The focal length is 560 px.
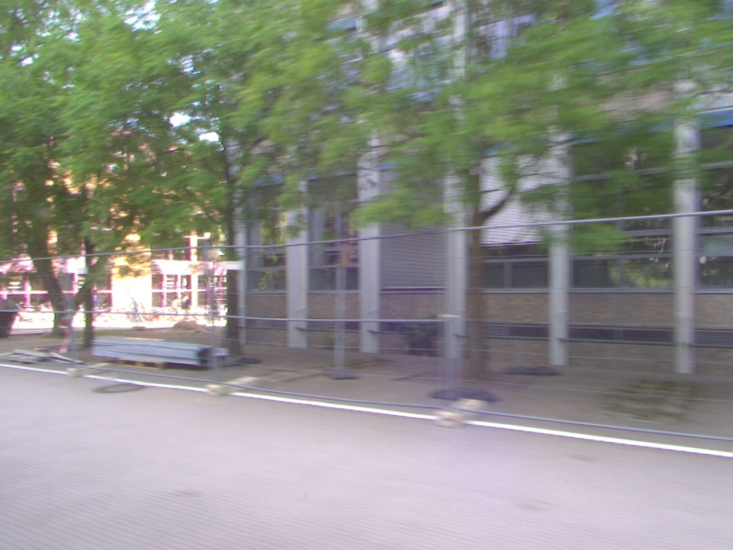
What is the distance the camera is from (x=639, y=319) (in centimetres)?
1247

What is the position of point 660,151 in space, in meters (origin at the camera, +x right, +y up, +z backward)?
(3.03, 1.22, -5.67)

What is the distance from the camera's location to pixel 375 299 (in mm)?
16379

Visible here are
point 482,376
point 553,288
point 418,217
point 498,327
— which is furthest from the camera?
point 498,327

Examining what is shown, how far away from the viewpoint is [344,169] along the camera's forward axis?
24.8 ft

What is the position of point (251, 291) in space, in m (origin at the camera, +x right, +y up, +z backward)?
(-3.93, -0.56, -19.24)

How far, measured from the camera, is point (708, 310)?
38.5ft

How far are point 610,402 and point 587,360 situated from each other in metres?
6.75

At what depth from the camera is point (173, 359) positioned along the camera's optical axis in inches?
394

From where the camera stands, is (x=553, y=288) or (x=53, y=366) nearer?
(x=53, y=366)

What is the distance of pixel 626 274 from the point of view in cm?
1277

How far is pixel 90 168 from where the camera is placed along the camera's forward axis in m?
9.33

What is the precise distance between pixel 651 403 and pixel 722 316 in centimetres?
649

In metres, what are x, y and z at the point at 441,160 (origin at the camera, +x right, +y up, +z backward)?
(0.75, 1.10, -5.60)

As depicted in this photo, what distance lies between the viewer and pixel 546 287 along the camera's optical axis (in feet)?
45.1

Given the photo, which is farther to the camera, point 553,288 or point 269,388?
point 553,288

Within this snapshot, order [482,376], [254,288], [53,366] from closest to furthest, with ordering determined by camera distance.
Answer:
[482,376] < [53,366] < [254,288]

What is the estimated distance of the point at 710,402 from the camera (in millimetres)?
6784

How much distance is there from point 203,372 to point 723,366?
10.6 meters

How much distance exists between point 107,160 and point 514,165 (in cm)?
698

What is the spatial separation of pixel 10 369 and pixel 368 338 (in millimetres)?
8627

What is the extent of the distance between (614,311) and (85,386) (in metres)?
10.9
